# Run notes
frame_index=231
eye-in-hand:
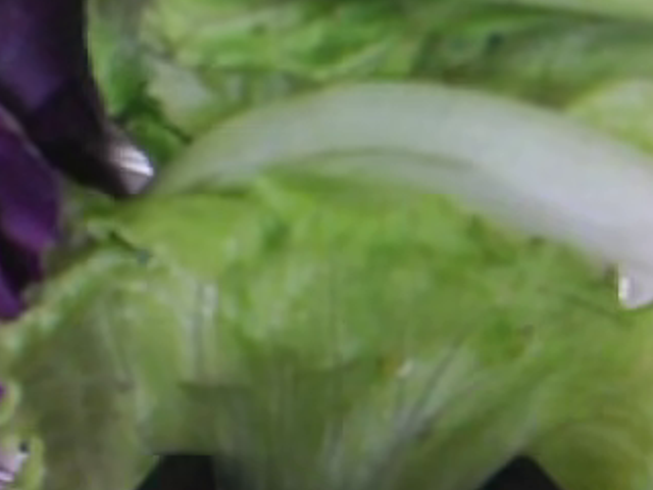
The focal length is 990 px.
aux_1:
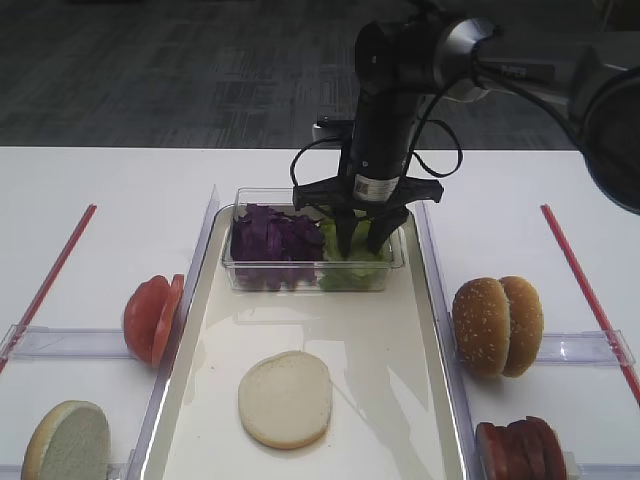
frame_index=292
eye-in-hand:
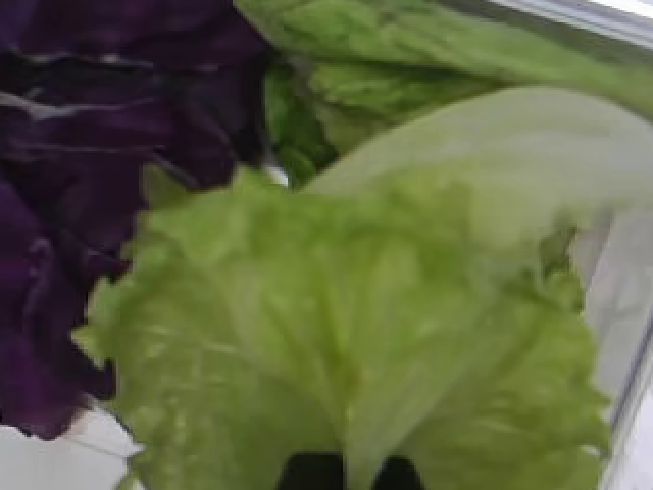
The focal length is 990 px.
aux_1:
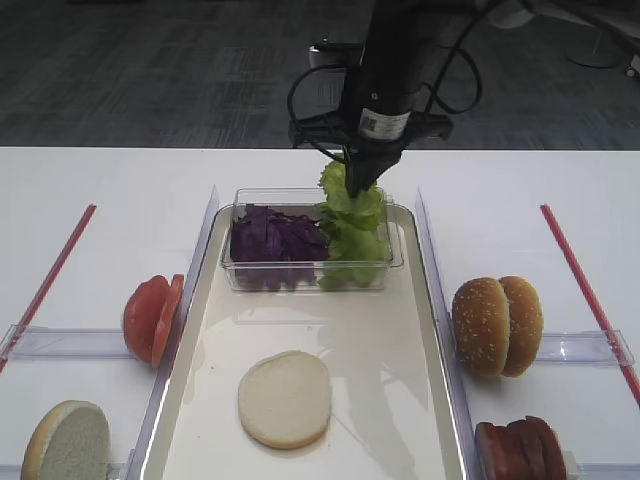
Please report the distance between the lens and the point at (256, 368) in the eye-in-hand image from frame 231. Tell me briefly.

Estimated at 10.2 cm.

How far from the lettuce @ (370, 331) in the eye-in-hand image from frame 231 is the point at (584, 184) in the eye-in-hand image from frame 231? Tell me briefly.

Estimated: 2.5 cm.

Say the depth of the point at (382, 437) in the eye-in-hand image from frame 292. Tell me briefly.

Maybe 10.7 cm.

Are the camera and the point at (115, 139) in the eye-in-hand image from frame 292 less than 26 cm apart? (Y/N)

Y

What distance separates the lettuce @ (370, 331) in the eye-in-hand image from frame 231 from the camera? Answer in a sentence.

The lettuce @ (370, 331) in the eye-in-hand image from frame 231 sits about 9.9 cm away.

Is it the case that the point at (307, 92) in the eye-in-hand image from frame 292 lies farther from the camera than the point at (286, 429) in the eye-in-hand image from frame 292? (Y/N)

Y

